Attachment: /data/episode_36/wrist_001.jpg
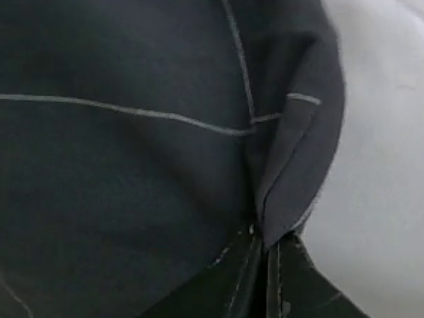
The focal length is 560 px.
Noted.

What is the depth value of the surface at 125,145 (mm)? It's 173 mm away.
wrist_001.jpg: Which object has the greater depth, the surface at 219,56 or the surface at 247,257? My answer is the surface at 219,56.
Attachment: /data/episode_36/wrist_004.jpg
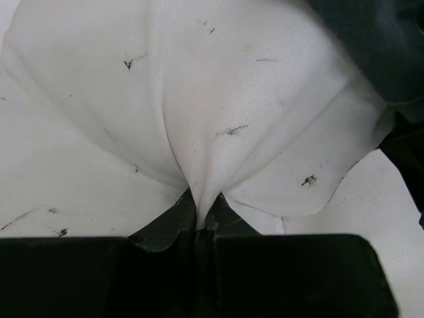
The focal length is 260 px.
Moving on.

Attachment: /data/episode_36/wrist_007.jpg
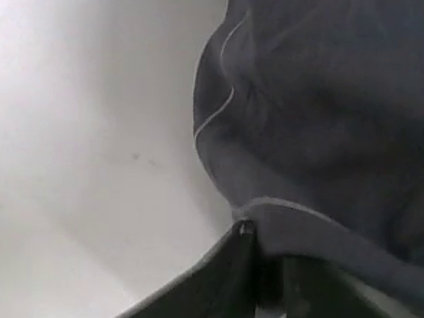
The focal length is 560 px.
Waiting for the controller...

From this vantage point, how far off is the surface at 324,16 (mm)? About 139 mm from the camera.
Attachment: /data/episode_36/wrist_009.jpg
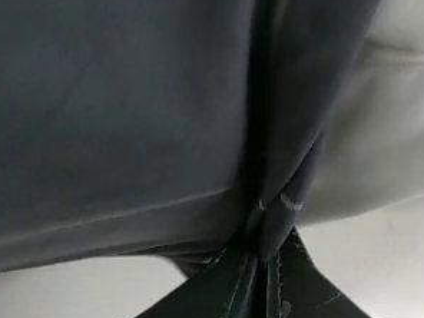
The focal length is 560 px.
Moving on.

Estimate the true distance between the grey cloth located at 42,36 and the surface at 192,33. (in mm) Approximately 36 mm.
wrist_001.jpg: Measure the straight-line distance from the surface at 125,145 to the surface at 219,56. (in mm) 40 mm or so.
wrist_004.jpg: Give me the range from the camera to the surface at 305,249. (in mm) Looks like 31 mm.
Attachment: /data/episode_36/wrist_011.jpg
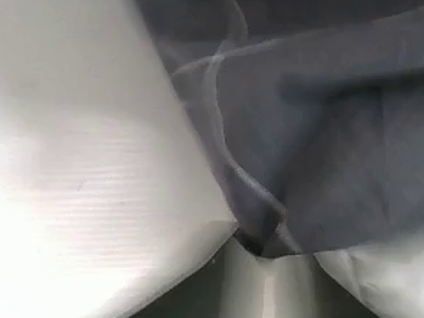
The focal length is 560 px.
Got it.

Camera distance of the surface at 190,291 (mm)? Looks like 96 mm.
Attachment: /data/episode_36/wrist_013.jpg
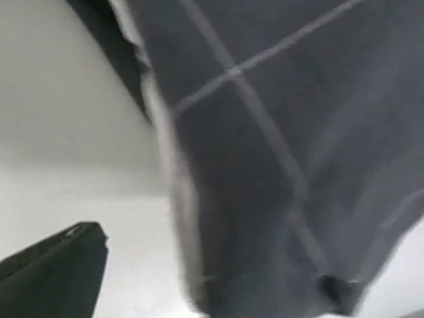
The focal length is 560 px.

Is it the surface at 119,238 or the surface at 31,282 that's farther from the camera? The surface at 119,238 lies farther out.
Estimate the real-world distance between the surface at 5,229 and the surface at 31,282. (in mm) About 197 mm.
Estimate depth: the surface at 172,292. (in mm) 332 mm or so.
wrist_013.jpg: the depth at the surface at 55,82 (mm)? Depth: 312 mm.
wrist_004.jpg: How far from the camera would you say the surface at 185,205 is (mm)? Estimated at 107 mm.
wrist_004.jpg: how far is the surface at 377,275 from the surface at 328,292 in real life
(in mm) roughly 7 mm
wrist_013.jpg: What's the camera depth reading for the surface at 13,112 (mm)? About 303 mm.
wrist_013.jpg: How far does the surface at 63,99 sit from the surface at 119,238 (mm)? That's roughly 81 mm.
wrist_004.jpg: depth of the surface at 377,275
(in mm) 29 mm, roughly.
